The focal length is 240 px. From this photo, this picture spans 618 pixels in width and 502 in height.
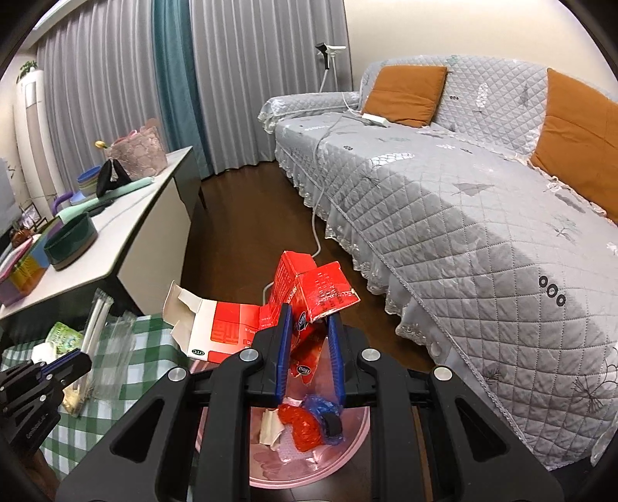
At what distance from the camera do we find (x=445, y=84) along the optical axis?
2.562 ft

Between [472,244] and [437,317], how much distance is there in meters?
0.173

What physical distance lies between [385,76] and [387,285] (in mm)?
1220

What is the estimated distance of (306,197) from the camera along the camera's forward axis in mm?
1017

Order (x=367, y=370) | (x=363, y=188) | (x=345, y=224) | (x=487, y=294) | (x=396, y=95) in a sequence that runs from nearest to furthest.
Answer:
(x=367, y=370) → (x=487, y=294) → (x=363, y=188) → (x=345, y=224) → (x=396, y=95)

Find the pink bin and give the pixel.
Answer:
(309,467)

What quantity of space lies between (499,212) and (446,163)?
234 mm

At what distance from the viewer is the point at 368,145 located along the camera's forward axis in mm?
615

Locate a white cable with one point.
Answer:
(314, 230)

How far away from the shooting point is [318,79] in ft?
5.569

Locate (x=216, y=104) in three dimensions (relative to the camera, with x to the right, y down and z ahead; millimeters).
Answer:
(-777, -1257, 1600)

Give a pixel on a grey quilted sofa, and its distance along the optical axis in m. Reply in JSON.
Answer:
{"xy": [464, 216], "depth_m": 0.296}

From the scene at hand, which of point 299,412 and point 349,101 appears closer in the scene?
point 299,412

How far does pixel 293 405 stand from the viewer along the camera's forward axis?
17.79 inches

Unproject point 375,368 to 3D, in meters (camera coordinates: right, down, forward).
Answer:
(0.022, 0.038, 0.069)

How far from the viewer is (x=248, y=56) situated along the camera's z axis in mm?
1423

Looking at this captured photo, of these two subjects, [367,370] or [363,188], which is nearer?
[367,370]

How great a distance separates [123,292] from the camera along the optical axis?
0.958 ft

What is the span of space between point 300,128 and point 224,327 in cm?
107.3

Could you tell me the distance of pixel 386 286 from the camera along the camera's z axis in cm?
57.8
